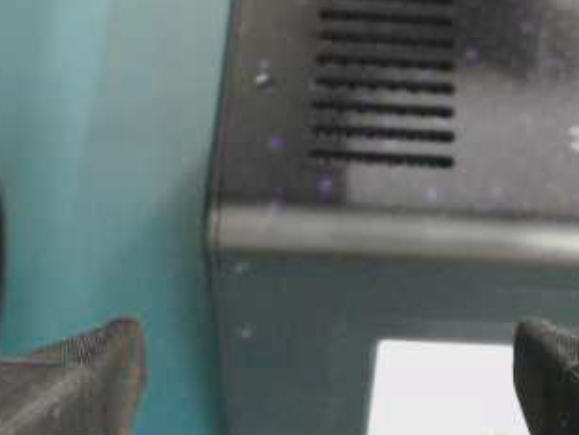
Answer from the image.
Next: depth of the white sticker at [443, 413] minus depth of the point at [289, 207]. Roughly is fine.
Answer: 6 centimeters
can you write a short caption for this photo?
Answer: a gripper reaches toward a dark metal box with vent slots, set against a teal surface.
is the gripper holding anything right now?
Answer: nothing that i can see
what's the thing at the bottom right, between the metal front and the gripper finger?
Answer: it's a plain white rectangle that looks like a label on the front of the box.
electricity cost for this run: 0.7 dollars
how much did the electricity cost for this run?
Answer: 0.7 dollars
